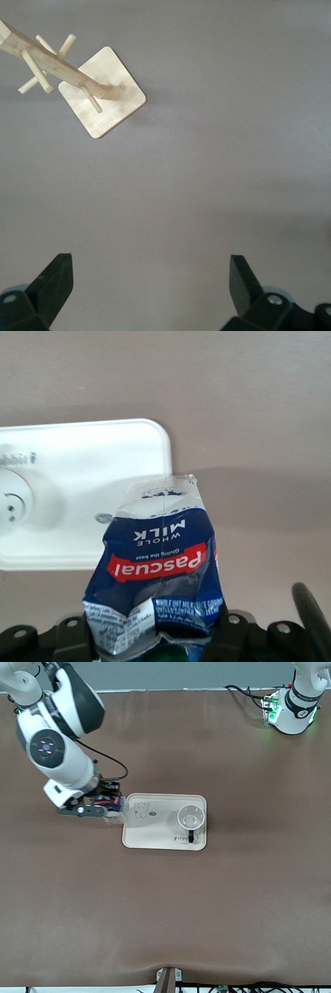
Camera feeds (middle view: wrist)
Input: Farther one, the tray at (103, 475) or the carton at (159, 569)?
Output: the tray
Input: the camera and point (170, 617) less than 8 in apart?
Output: yes
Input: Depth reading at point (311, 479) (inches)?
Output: 13.9 in
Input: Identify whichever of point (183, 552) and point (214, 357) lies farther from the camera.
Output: point (214, 357)
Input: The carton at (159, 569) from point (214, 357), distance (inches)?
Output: 11.3 in
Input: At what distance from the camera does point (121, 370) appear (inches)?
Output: 13.1 in
